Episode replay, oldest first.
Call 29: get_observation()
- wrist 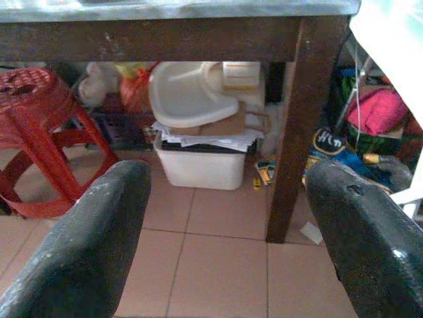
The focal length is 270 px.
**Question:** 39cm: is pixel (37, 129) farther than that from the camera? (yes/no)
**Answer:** yes

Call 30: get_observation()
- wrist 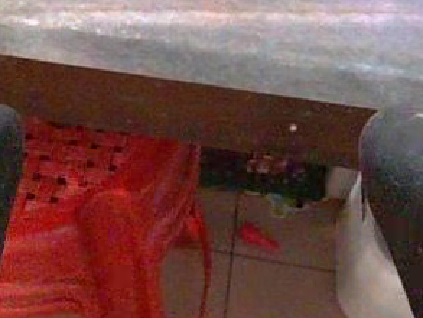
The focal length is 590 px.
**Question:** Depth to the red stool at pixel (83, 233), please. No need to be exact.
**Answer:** roughly 42cm

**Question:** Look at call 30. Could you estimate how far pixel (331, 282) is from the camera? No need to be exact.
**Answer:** roughly 90cm

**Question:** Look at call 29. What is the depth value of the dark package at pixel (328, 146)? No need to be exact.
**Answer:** roughly 86cm

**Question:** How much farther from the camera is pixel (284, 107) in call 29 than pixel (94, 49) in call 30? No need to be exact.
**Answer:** 37cm

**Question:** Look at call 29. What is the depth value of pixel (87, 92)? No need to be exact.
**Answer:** roughly 105cm

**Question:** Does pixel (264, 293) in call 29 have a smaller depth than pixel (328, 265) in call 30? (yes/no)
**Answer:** yes

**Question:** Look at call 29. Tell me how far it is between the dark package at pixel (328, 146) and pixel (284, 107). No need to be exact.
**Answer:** roughly 41cm

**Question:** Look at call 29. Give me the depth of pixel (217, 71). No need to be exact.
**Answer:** roughly 106cm

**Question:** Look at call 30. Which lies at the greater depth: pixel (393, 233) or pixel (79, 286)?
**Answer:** pixel (79, 286)

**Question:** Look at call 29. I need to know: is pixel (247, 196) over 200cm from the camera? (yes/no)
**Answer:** no

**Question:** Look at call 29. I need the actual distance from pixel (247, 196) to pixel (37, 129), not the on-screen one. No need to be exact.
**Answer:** roughly 70cm

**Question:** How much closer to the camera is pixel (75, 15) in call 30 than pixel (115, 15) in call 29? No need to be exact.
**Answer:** 23cm

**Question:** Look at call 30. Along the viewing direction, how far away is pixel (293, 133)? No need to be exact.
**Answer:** roughly 18cm

